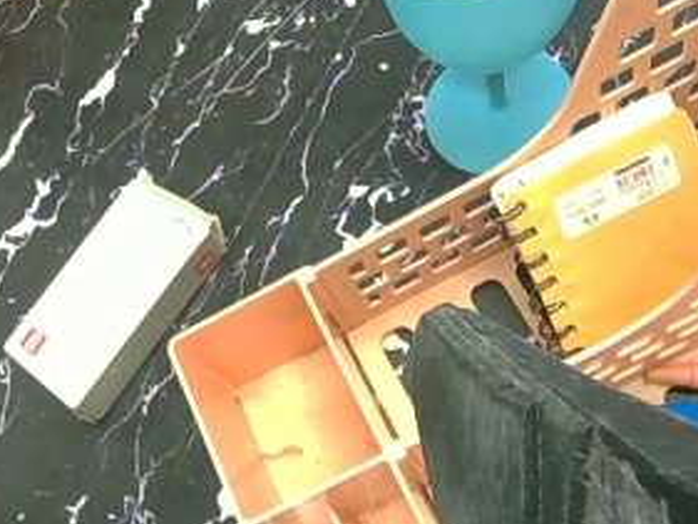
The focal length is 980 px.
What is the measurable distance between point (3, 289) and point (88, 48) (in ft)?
0.519

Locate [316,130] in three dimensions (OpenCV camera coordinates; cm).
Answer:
(-1.8, -7.1, 52.8)

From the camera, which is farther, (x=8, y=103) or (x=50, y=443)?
(x=8, y=103)

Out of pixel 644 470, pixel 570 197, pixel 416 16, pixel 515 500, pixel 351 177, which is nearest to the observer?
pixel 644 470

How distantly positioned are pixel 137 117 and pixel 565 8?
266 mm

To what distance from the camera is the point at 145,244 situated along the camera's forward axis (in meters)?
0.484

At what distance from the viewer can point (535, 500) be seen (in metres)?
0.109

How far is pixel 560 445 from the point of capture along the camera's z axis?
10.3 centimetres

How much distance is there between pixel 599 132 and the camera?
0.401 meters

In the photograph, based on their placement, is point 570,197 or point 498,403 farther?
point 570,197

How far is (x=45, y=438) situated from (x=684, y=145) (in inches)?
13.06

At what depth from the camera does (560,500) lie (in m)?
0.103

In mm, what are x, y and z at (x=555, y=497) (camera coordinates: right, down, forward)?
(20, 24, 104)

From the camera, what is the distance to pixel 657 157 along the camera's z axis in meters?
0.407

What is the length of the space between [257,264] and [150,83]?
13.7 cm

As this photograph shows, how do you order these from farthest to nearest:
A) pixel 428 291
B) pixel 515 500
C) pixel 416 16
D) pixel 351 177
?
pixel 351 177 → pixel 428 291 → pixel 416 16 → pixel 515 500

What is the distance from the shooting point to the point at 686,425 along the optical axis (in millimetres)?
104

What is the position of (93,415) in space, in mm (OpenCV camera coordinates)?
(-128, 78, 481)

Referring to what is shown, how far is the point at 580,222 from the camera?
410mm

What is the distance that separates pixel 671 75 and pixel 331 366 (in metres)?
0.196

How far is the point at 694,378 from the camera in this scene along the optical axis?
43.5 centimetres

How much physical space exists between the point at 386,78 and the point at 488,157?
74 millimetres

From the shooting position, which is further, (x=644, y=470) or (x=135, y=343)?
(x=135, y=343)
